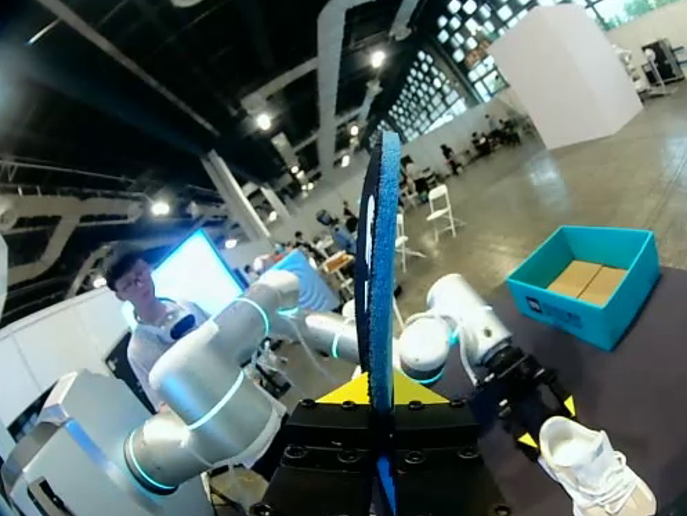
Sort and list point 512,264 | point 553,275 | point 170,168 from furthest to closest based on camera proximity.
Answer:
point 170,168
point 512,264
point 553,275

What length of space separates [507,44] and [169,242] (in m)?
8.77

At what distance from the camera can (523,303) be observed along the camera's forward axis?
0.72 m

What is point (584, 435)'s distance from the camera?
0.872 ft

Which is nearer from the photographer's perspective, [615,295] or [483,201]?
[615,295]

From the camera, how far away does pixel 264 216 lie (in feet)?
24.78

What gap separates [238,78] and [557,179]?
595.2cm

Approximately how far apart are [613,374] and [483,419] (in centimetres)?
32.3

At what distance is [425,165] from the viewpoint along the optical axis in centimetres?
742.8

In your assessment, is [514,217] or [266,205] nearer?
[514,217]

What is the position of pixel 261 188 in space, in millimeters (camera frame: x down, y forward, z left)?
(-1817, 7375, 2191)

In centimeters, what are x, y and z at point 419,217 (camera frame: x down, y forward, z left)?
(-94.1, 655.2, -175.1)

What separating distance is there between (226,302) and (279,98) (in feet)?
18.39

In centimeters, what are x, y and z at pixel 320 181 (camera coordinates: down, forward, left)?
(-201.7, 756.9, 65.5)

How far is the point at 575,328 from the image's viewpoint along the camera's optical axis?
0.52 metres

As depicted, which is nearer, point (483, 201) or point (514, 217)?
point (514, 217)

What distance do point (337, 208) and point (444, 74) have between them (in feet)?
15.39

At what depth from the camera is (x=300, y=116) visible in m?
6.84

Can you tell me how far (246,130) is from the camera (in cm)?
614.5

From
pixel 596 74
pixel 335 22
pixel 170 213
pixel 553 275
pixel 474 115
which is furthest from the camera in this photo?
pixel 474 115

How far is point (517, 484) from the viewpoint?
34.1cm

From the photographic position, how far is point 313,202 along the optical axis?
24.136 ft

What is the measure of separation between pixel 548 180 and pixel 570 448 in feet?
15.24
